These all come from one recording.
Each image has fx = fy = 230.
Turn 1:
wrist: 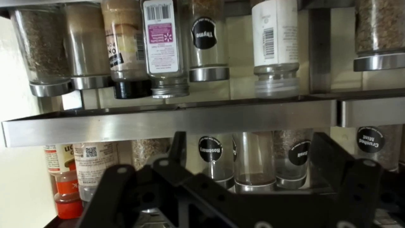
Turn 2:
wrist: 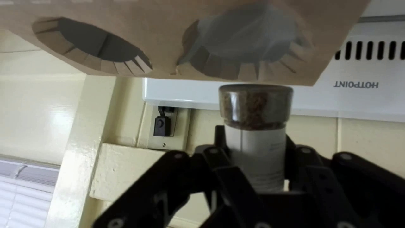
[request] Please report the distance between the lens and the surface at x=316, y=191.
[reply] About 8.8 centimeters from the camera.
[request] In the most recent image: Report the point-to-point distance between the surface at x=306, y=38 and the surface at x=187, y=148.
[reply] ~29.8 centimeters
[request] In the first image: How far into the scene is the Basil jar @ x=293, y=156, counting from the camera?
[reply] Somewhere near 22.7 centimeters.
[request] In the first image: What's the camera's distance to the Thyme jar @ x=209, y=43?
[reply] 23.2 centimeters.
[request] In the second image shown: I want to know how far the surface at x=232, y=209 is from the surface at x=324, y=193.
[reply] Somewhere around 3.7 centimeters.
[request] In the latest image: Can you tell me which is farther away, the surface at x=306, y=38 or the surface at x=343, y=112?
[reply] I think the surface at x=343, y=112.
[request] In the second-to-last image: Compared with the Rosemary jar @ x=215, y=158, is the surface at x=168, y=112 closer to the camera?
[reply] Yes.
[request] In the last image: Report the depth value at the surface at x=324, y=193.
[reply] About 8.7 centimeters.
